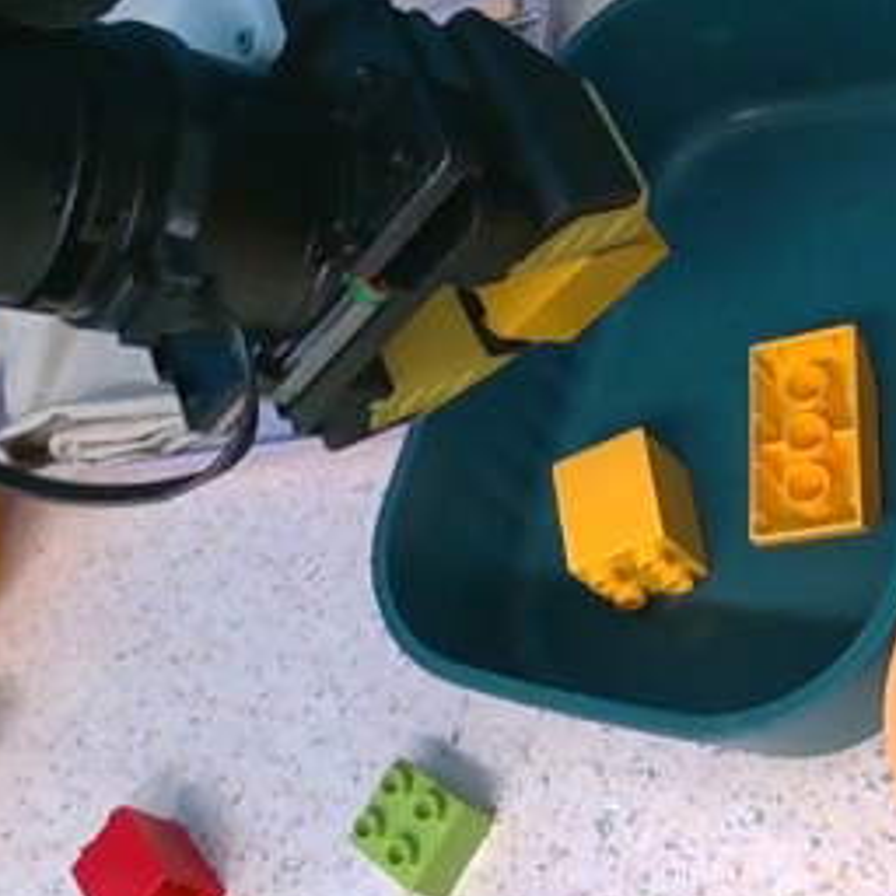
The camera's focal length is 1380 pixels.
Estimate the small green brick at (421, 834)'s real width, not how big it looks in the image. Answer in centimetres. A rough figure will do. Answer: Best guess: 3 cm.
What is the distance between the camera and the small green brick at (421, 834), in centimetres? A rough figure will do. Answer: 42 cm.
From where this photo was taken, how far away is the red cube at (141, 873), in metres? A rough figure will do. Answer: Roughly 0.47 m from the viewpoint.
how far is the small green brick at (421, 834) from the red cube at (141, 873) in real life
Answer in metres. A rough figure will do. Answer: Best guess: 0.11 m.
